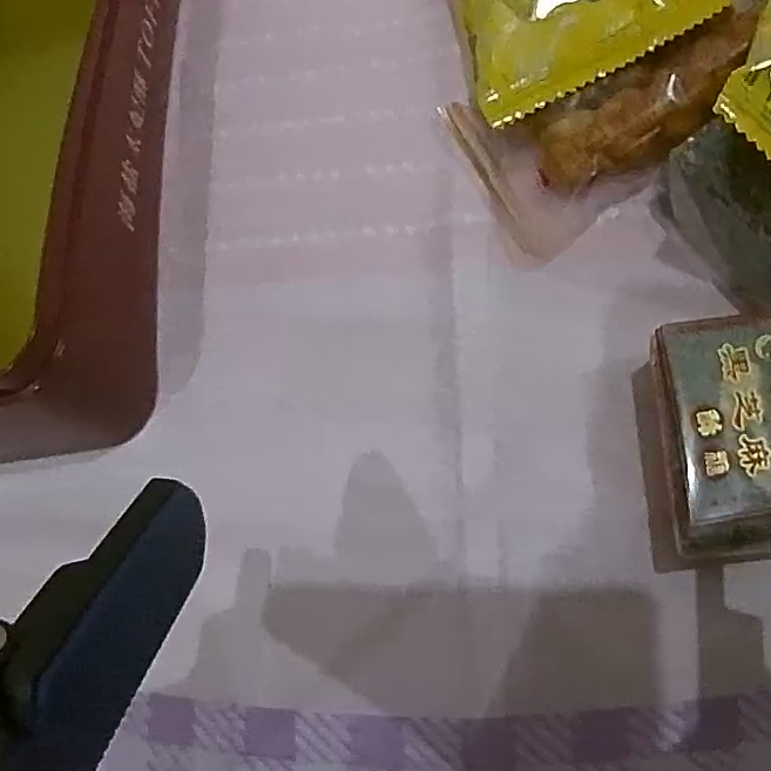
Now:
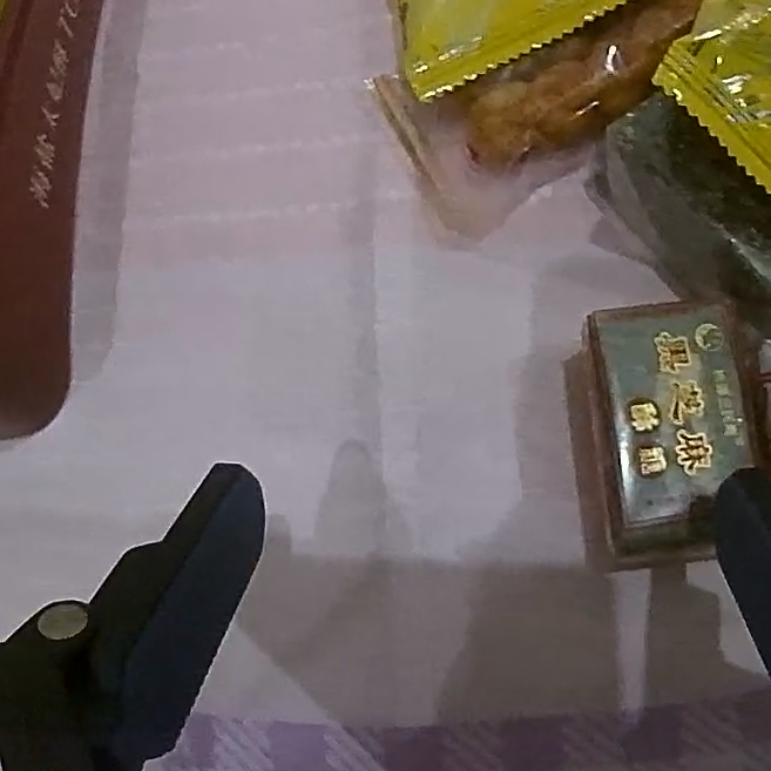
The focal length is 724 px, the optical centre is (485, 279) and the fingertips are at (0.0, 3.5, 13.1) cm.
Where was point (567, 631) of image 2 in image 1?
[632, 626]
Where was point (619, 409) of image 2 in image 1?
[685, 416]
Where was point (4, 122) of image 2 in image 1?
[91, 146]
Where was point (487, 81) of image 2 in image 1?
[555, 109]
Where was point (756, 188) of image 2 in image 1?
out of view
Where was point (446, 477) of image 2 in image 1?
[523, 482]
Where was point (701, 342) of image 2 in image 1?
[760, 352]
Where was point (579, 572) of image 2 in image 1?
[642, 569]
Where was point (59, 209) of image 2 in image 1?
[143, 231]
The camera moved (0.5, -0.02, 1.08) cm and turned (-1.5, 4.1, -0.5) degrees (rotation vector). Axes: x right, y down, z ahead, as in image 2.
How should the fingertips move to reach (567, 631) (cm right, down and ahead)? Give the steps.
In image 1: (632, 626)
Lens distortion: too large to triangulate
Estimated depth ≈ 13.8 cm
Right of the camera ≈ 1.7 cm
Down from the camera ≈ 7.4 cm
Offset = (right, down, depth) - fingertips = (1.7, 7.4, 13.8) - (0.0, 3.5, 13.1) = (1.7, 3.9, 0.7) cm
If I closed now, would that point be between the fingertips? no
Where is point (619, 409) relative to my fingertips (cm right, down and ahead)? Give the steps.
In image 1: (685, 416)
Lens distortion: too large to triangulate
Estimated depth ≈ 13.4 cm
Right of the camera = (x - centre x) × depth / focal length = (619 - 485) × 13.4 / 724 = 2.5 cm
Down from the camera = (y - centre y) × depth / focal length = (409 - 279) × 13.4 / 724 = 2.4 cm
Offset = (right, down, depth) - fingertips = (2.5, 2.4, 13.4) - (0.0, 3.5, 13.1) = (2.5, -1.1, 0.3) cm
If I closed now, would that point be between the fingertips? maybe
